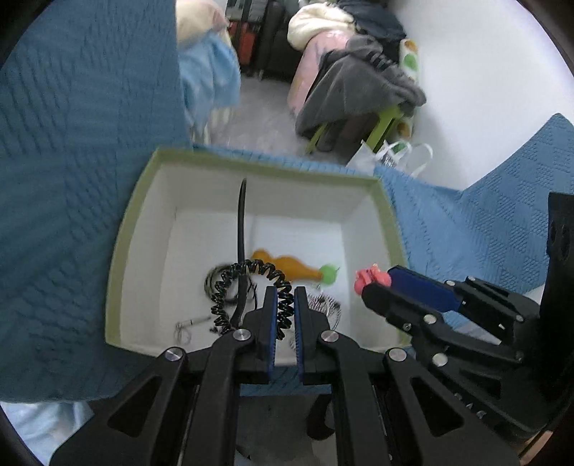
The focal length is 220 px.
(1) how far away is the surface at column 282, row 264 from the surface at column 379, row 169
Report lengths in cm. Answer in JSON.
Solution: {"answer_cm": 31}
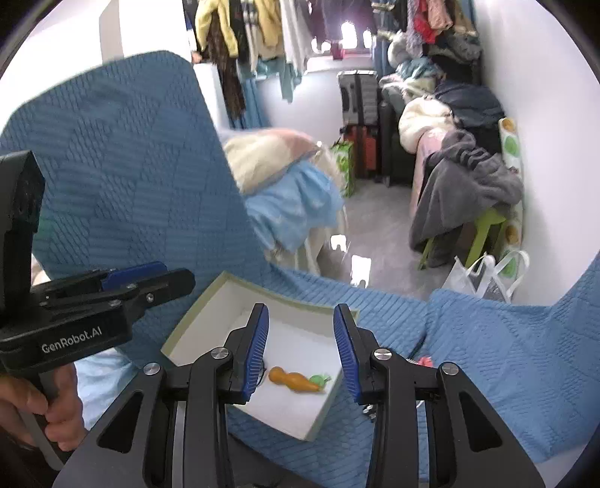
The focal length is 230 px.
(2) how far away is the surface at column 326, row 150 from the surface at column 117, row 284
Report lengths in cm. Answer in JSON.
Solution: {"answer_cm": 82}
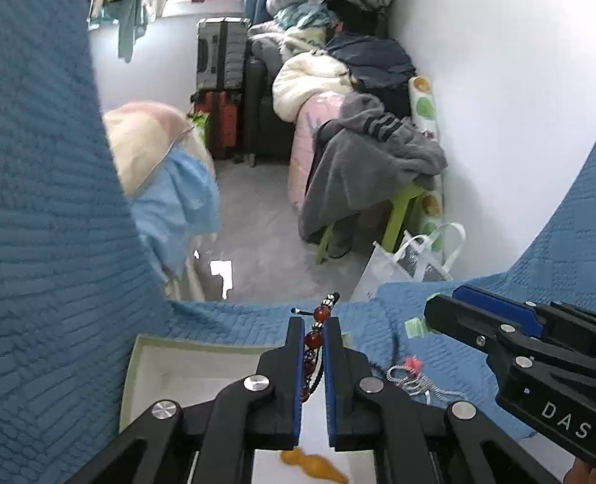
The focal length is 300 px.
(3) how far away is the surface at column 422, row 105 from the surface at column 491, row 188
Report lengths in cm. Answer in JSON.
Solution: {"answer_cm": 44}
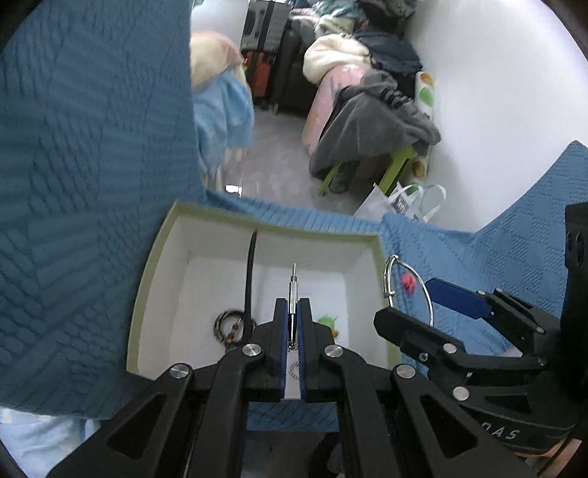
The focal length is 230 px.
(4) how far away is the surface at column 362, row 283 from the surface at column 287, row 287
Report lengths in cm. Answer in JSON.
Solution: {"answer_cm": 10}
